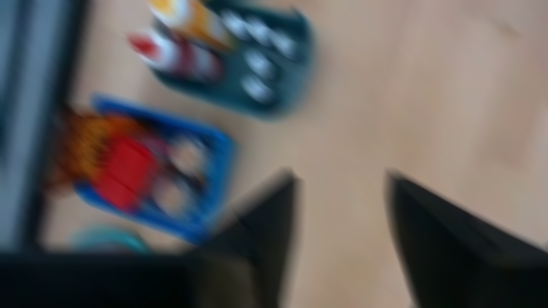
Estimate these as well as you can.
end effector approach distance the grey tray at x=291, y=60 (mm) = 254
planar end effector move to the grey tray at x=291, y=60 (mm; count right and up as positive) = [-34, +10]
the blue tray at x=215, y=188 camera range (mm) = 328
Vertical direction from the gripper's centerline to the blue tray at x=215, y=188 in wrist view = down
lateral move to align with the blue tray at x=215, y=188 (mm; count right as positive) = -110
